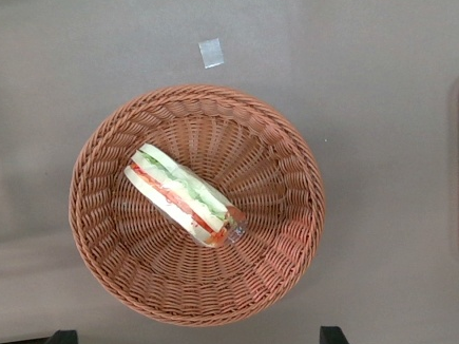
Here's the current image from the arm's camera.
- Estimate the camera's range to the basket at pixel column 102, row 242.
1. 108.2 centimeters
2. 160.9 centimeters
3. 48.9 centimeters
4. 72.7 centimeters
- 3
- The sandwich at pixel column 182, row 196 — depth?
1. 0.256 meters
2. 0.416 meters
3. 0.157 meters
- 2
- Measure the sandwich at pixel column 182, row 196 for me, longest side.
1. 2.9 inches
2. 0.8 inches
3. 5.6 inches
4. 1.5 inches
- 3
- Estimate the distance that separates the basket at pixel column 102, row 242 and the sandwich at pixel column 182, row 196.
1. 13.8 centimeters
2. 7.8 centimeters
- 1
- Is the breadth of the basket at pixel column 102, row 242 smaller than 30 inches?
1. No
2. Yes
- 2
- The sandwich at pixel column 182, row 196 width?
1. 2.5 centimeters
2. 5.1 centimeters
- 2
